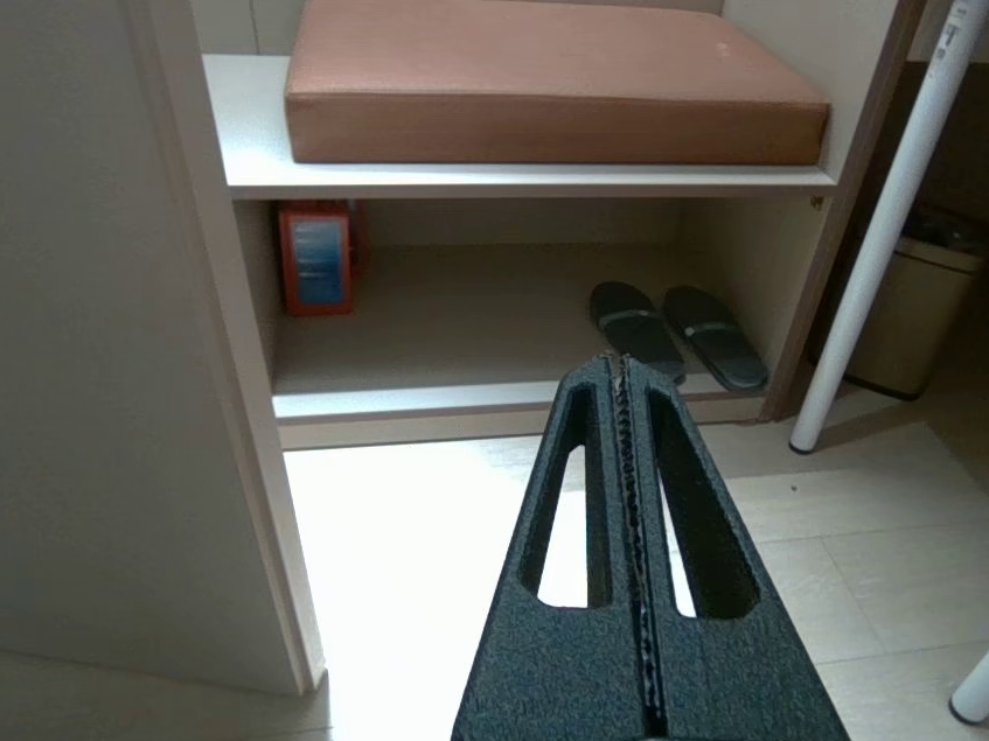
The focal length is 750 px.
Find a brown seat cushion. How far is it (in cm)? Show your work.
Pixel: (431, 79)
Edge pixels: (289, 80), (809, 83)
Size in pixels = sqrt((809 - 289)**2 + (83 - 80)**2) = 520 px
Real size ~ 68.7 cm
Distance from the camera = focal length * real size / size in pixels = 750 * 68.7 / 520 = 99.1 cm
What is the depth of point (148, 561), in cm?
70.3
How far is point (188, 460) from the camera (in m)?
0.606
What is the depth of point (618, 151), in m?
0.957
